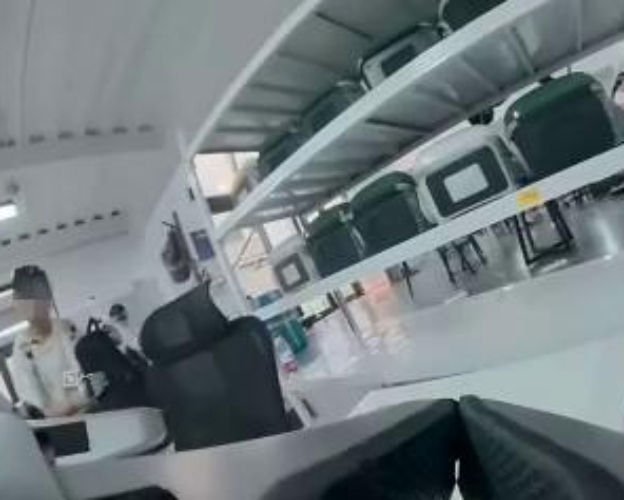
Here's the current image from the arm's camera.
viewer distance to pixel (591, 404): 26 centimeters
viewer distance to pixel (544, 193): 58 centimeters
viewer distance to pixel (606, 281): 77 centimeters
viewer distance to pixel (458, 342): 104 centimeters
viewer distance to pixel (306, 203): 185 centimeters
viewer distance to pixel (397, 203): 107 centimeters
